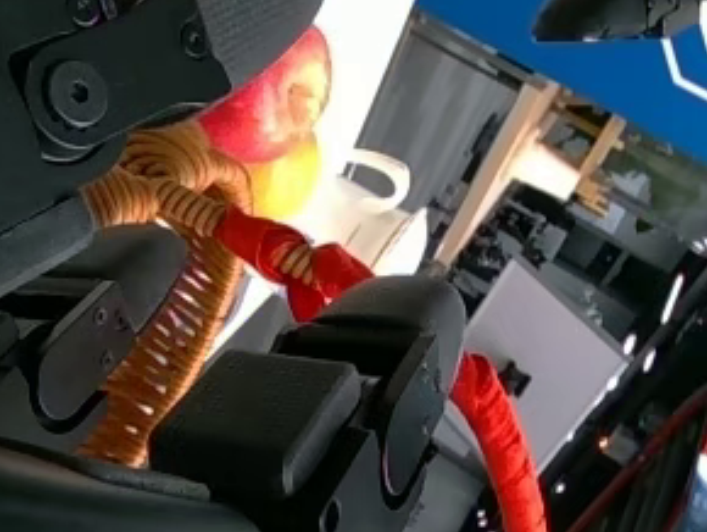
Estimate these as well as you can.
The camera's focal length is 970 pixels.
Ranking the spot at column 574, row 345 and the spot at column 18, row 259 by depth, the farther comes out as the spot at column 574, row 345.
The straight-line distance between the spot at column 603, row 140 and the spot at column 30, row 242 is 5 feet.
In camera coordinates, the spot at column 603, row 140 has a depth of 5 feet.
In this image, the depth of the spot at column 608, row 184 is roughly 6 feet.
